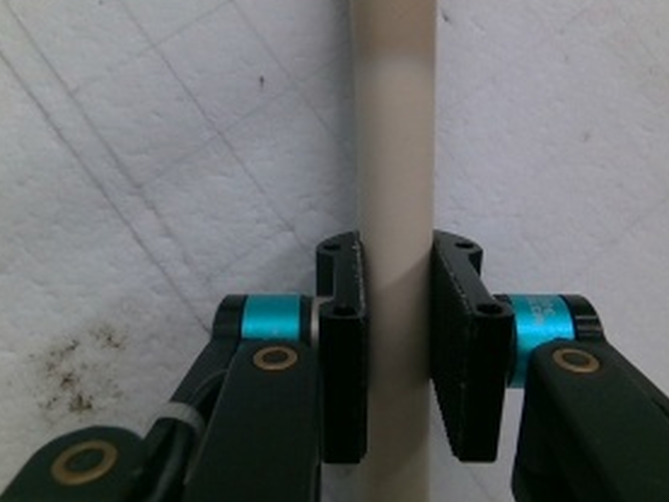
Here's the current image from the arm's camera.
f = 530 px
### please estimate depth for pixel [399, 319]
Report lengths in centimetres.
around 8.9 centimetres

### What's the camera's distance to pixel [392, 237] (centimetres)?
around 8.9 centimetres

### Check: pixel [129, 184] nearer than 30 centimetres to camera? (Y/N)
Y

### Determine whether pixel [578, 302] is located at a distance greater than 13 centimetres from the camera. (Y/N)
N

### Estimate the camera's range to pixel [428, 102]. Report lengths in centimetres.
around 9.1 centimetres

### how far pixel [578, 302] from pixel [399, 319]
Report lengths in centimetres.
around 2.8 centimetres

